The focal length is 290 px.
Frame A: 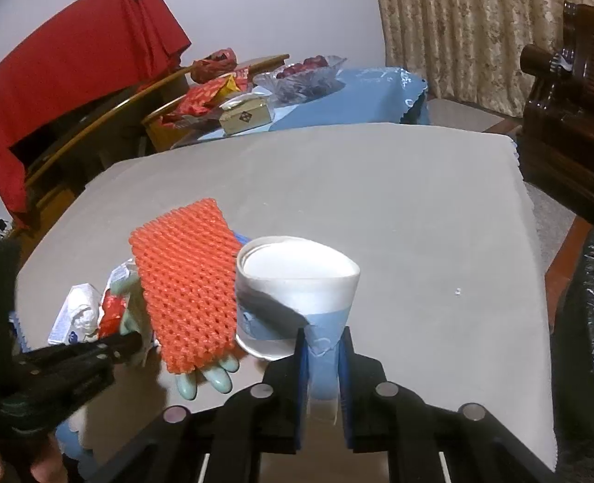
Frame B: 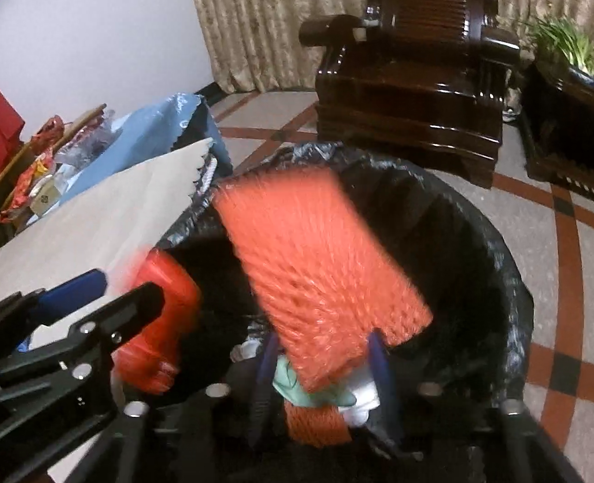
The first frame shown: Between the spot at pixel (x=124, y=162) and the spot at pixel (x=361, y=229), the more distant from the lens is the spot at pixel (x=124, y=162).
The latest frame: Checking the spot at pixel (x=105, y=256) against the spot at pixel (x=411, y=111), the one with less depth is the spot at pixel (x=105, y=256).
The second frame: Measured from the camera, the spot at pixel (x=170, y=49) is 180.6 centimetres away.
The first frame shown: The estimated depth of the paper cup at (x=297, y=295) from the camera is 10.0 centimetres.
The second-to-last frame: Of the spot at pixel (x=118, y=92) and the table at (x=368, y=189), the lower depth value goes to the table at (x=368, y=189).
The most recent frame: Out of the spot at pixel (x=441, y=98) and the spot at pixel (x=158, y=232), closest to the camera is the spot at pixel (x=158, y=232).
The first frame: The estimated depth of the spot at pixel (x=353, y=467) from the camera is 13.9 centimetres.
